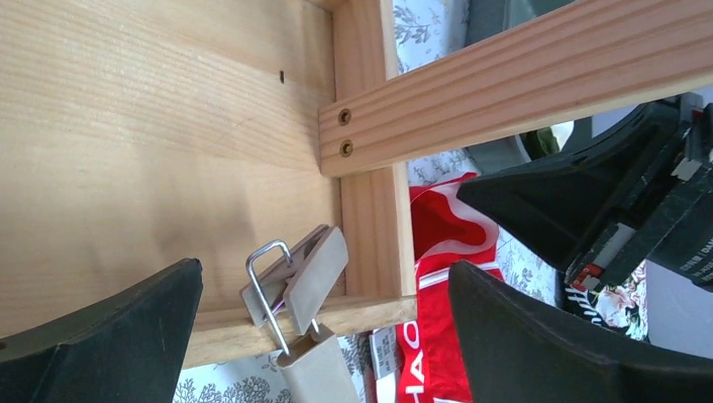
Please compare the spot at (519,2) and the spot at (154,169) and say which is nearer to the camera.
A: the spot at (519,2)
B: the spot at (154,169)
B
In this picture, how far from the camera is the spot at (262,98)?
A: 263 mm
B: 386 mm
A
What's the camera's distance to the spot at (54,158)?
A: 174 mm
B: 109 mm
A
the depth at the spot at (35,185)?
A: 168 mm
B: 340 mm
A
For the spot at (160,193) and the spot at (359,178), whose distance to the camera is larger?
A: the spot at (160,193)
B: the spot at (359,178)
B
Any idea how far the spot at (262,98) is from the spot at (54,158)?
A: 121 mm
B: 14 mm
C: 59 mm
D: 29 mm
A
